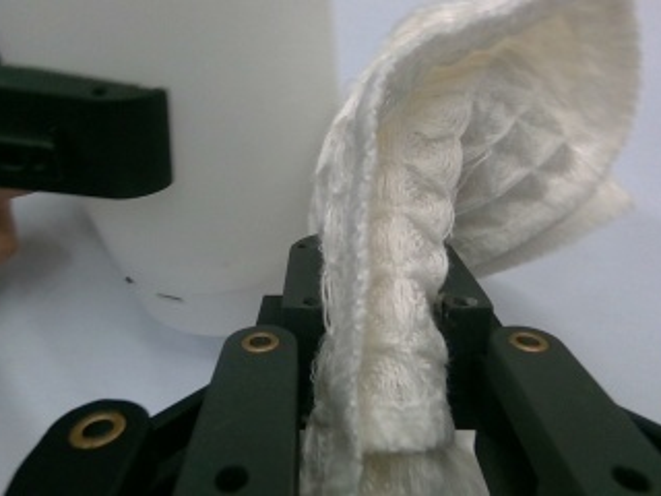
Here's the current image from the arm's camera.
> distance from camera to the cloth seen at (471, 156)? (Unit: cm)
about 10.8 centimeters
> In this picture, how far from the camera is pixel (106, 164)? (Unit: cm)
about 10.9 centimeters
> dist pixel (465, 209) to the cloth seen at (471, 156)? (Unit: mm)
about 20 millimeters
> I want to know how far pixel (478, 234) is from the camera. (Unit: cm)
about 13.1 centimeters
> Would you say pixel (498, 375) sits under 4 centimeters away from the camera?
no
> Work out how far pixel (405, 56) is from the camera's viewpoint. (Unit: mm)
about 79 millimeters
